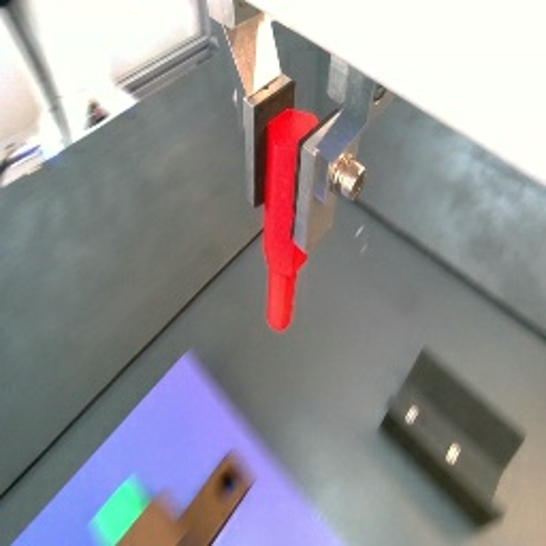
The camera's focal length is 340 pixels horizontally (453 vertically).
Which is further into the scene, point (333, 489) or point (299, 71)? Point (299, 71).
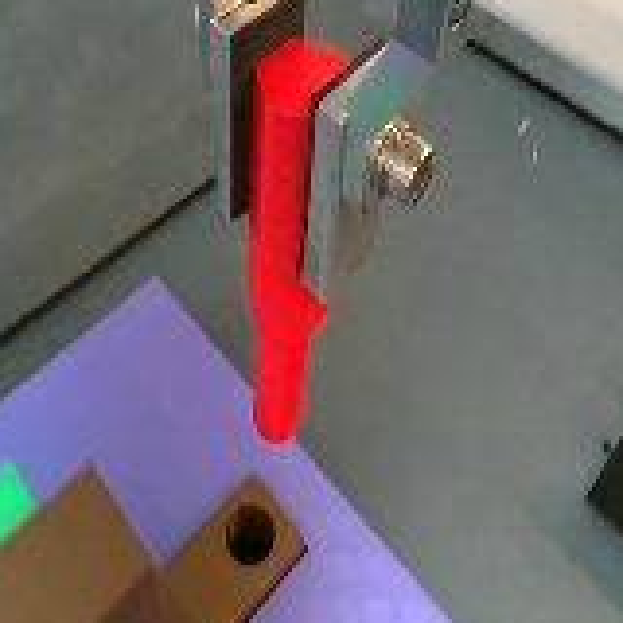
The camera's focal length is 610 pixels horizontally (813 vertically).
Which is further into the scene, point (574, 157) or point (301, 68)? Point (574, 157).
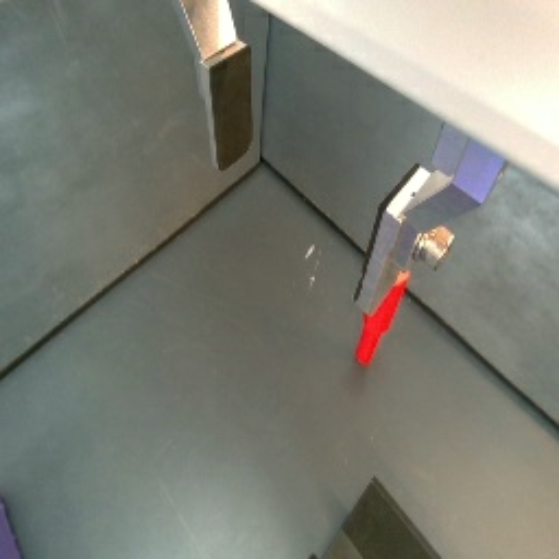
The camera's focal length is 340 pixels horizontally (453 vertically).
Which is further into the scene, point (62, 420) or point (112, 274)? Point (112, 274).
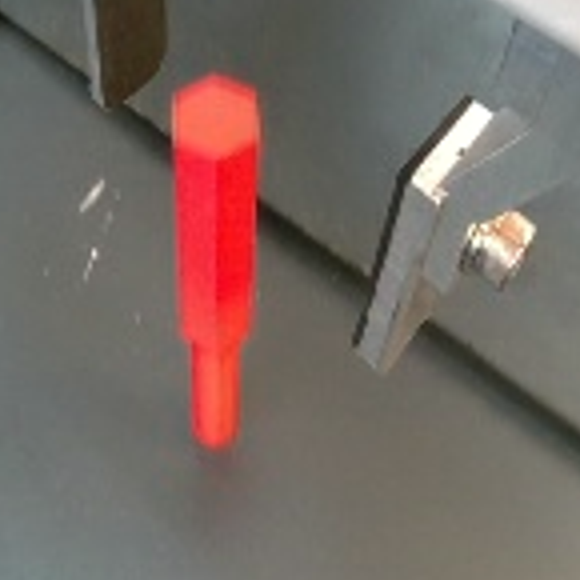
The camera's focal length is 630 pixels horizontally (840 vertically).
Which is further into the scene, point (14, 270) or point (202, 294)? Point (14, 270).
